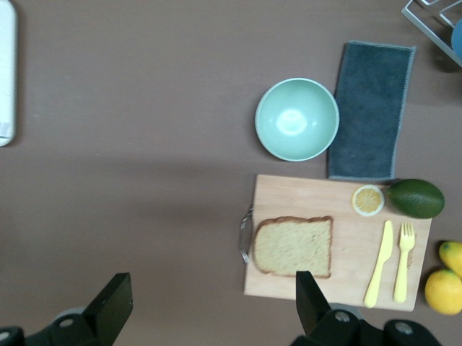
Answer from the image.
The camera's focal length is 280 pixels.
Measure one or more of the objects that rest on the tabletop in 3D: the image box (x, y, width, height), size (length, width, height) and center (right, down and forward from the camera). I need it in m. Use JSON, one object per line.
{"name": "mint green bowl", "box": [256, 78, 83, 83], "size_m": [0.133, 0.132, 0.040], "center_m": [0.111, -0.090, 0.481]}

